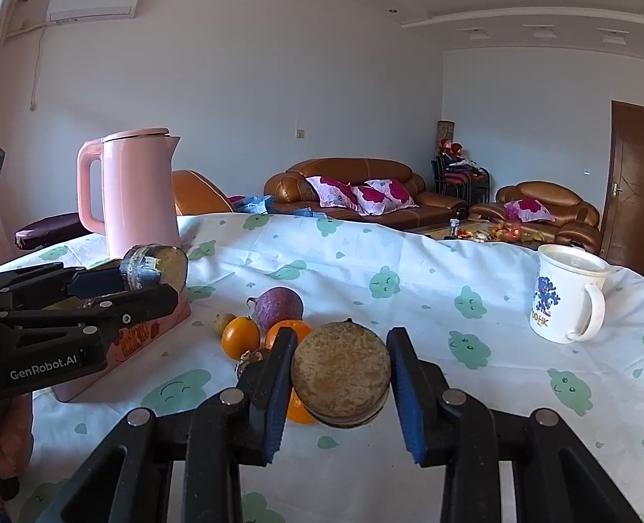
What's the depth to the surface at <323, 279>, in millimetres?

about 448 mm

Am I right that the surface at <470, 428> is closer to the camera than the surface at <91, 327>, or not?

yes

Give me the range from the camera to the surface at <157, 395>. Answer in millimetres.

about 216 mm

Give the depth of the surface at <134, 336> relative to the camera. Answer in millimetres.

about 267 mm

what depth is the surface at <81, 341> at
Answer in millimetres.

about 98 mm

